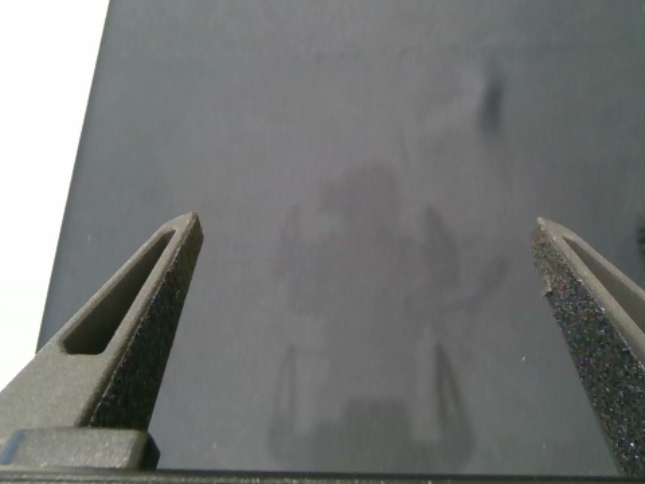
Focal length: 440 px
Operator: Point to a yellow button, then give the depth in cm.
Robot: No yellow button in view.
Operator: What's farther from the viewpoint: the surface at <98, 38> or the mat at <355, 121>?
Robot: The surface at <98, 38>.
